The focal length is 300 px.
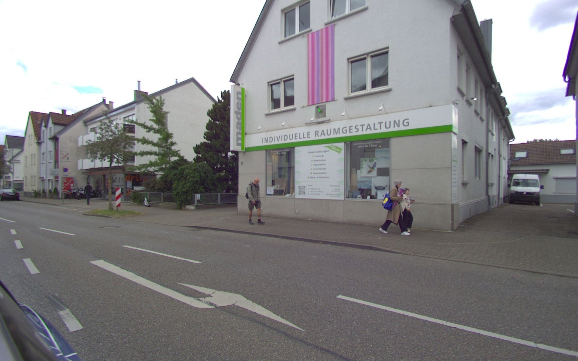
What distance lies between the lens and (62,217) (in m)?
15.7

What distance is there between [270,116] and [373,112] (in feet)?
16.4

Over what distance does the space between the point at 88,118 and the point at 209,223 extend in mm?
34807

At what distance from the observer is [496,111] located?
64.8 feet

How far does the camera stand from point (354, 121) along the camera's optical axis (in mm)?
11146

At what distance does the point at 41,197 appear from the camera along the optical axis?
38.8 m

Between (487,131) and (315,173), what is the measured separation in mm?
10665

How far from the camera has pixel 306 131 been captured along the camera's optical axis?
12530mm

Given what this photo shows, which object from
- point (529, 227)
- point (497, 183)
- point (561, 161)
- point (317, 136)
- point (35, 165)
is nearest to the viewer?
point (529, 227)

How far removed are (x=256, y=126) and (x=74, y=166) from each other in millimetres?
32978

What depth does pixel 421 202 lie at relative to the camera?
9656mm

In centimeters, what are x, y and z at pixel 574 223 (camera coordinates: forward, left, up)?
(1072, -1036, -151)

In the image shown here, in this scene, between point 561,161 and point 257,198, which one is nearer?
point 257,198

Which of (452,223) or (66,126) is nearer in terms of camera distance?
(452,223)

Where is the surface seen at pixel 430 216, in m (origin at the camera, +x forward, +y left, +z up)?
(9.44, -4.58, -1.13)

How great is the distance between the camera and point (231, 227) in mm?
10991

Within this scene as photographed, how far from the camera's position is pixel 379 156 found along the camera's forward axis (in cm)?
1105

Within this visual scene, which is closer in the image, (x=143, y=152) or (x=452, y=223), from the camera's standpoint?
(x=452, y=223)

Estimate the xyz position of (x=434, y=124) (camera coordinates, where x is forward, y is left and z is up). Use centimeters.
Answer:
(941, -469, 168)

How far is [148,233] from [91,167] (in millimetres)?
28455

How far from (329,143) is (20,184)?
65950mm

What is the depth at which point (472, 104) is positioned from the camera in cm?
1221

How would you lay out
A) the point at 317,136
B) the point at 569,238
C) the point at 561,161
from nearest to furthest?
the point at 569,238
the point at 317,136
the point at 561,161
